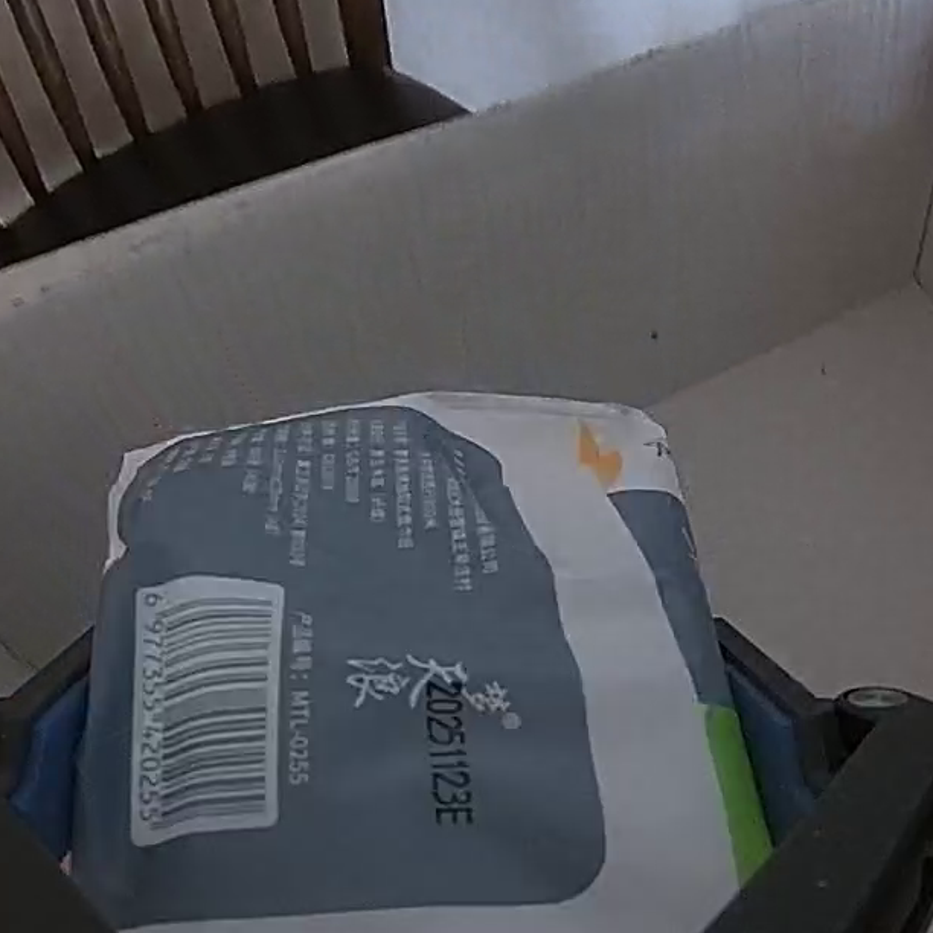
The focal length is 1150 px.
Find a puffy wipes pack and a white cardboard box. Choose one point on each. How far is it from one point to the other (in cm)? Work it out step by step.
Puffy wipes pack: pixel (410, 695), depth ≈ 11.7 cm
White cardboard box: pixel (801, 235), depth ≈ 28.1 cm
Gap across the image ≈ 12.1 cm
Depth gap = 28.1 - 11.7 = 16.4 cm
Total distance = √(gap across the image² + depth gap²) = √(12.1² + 16.4²) = 20.4 cm
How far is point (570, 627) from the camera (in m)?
0.13
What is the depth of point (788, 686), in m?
0.12
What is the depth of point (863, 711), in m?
0.10
